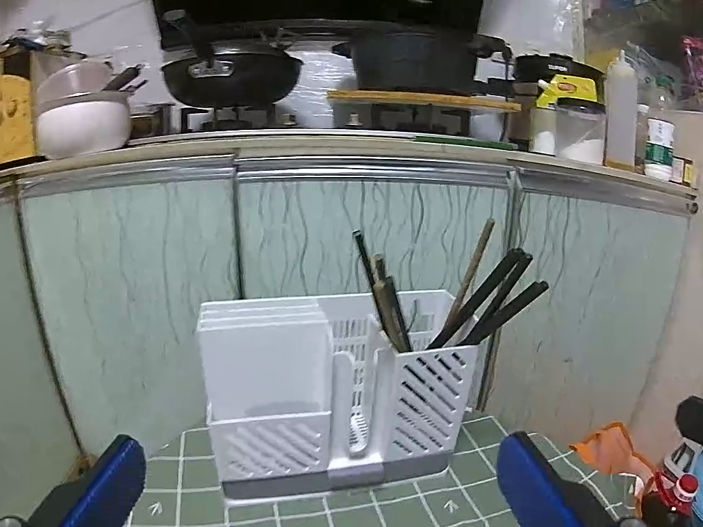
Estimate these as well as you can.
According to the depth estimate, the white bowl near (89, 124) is 60.8 cm from the camera.
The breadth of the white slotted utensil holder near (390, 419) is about 24.2 cm.
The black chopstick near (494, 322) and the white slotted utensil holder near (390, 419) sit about 12.6 cm from each other.
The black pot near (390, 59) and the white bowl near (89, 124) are 60.0 cm apart.
